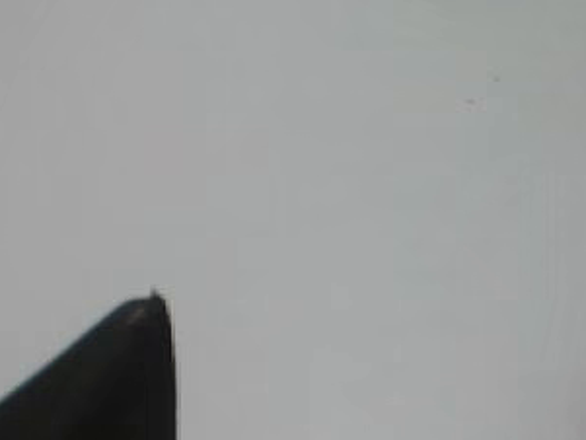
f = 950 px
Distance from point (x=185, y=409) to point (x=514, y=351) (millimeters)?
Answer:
~122mm
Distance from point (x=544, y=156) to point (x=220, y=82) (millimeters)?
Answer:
~155mm
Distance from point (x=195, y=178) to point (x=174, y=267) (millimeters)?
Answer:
~44mm
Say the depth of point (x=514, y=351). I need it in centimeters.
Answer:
The depth is 35.3cm.
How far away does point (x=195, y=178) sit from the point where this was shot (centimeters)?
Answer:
That's 42.1cm.
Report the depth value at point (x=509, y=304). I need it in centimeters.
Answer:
I'd estimate 36.3cm.
